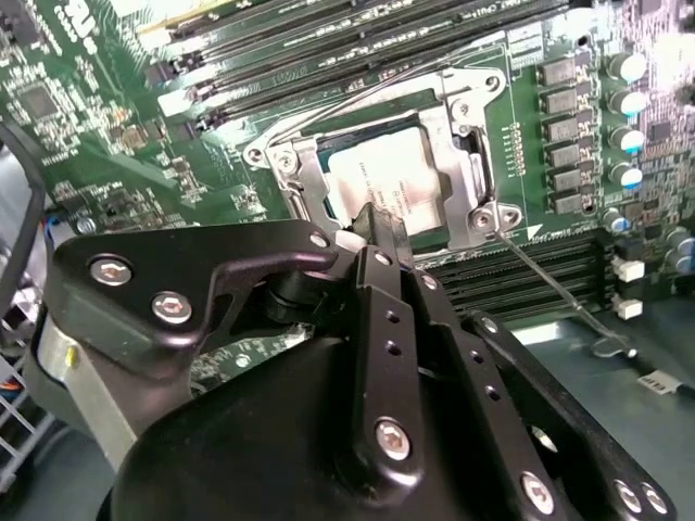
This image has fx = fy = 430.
Input: Need depth of the spot at pixel x=181, y=76 from the camera. Round it.
Output: 15 cm
Input: Which is more close to camera, the spot at pixel x=526, y=456 or the spot at pixel x=415, y=234?
Output: The spot at pixel x=526, y=456
Input: Depth reading at the spot at pixel x=386, y=187? Round it.
Output: 17 cm
Input: Depth reading at the spot at pixel x=485, y=241? Round it.
Output: 19 cm
